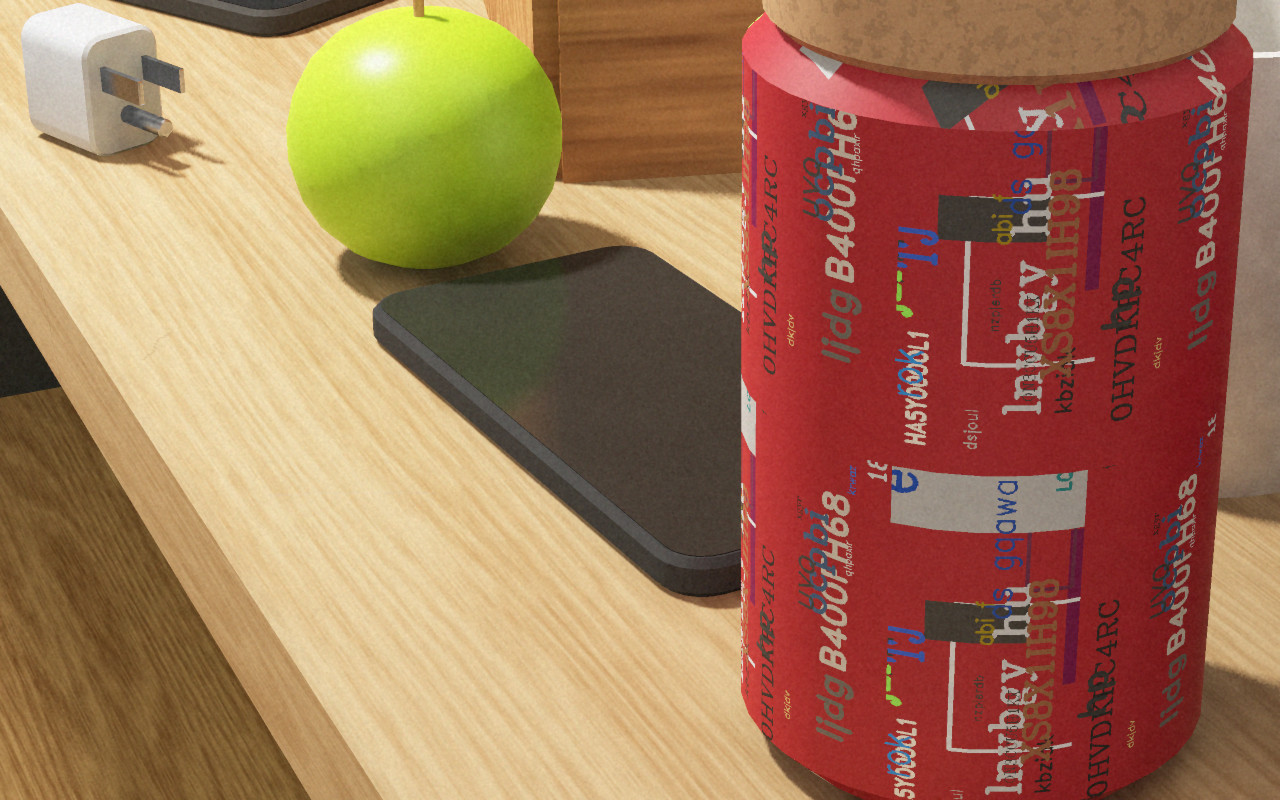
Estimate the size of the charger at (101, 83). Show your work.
Real size ≈ 3.7 cm
Opposite edges: (23, 55), (161, 104)
Apparent size = √((161 − 23)² + (104 − 55)²) = 146 px
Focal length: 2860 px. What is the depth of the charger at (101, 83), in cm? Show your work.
Depth = focal length × real size ÷ apparent size = 2860 × 3.7 ÷ 146 = 72.5 cm
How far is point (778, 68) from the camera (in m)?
0.42
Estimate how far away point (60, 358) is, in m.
0.67
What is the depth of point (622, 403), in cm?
57.7
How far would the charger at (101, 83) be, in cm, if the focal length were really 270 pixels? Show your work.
Depth = focal length × real size ÷ apparent size = 270 × 3.7 ÷ 146 = 6.8 cm
